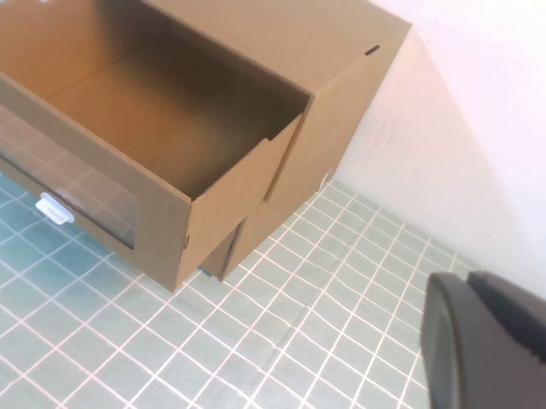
measured depth of pixel (33, 339) = 524 mm
the drawer at (161, 112) depth (from camera) = 614 mm
pixel (328, 37) distance from the pale wall at (477, 127) = 291 mm
